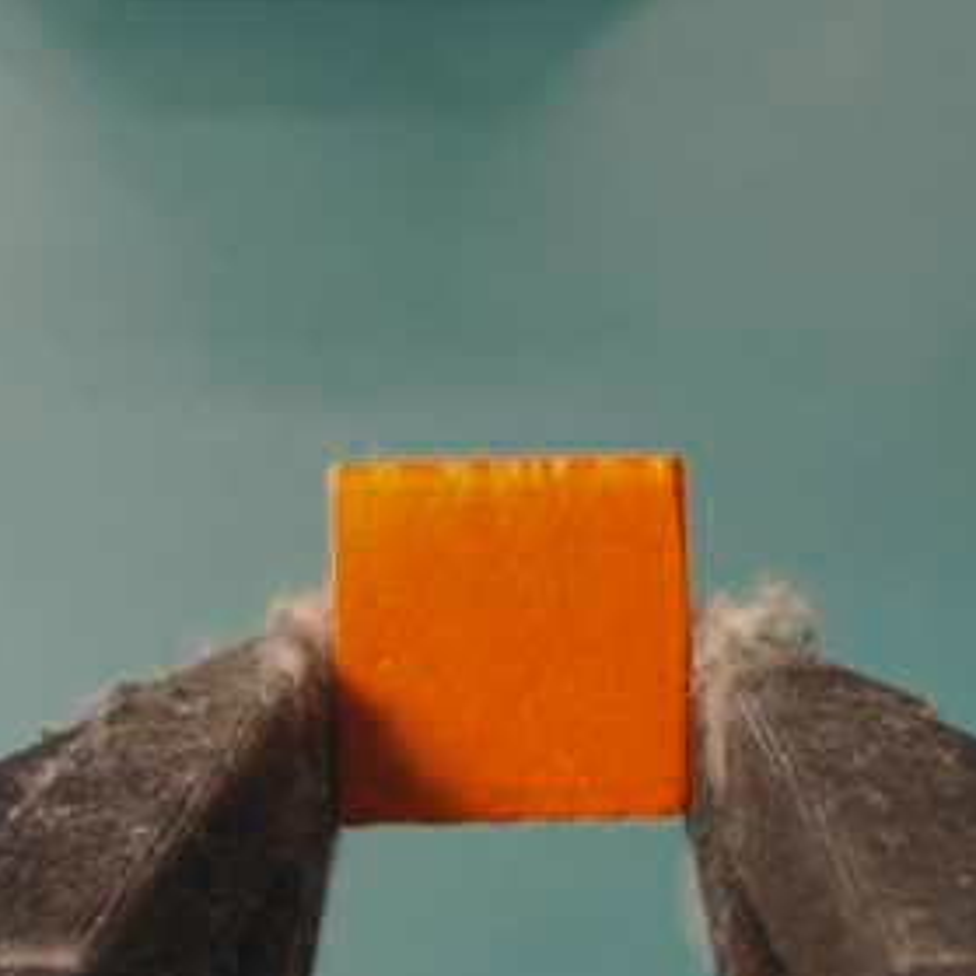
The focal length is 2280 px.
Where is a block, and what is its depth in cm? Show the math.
Pixel: (508, 634)
Endpoints: (331, 643), (692, 635)
Size in the image = sqrt((692 - 331)^2 + (643 - 635)^2) = 361 px
Actual size ≈ 2.5 cm
Distance from the camera = focal length * actual size / size in the image = 2280 * 2.5 / 361 = 15.8 cm
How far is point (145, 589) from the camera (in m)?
0.332
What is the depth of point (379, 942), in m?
0.313
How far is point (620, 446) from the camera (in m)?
0.344
